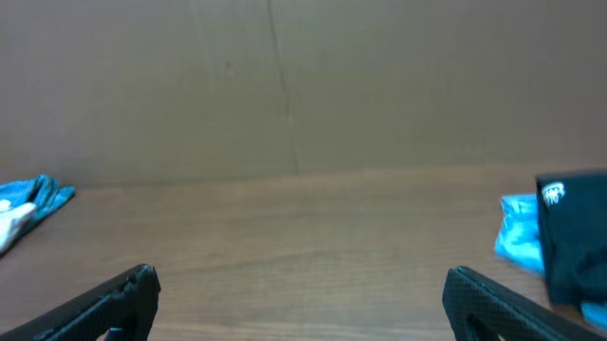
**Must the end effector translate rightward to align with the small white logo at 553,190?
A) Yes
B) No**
A)

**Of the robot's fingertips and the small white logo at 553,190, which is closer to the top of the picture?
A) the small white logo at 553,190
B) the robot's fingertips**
A)

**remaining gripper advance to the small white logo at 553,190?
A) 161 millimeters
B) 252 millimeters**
B)

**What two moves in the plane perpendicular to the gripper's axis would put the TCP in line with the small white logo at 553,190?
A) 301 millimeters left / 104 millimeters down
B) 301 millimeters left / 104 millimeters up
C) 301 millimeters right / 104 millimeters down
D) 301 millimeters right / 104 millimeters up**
C)

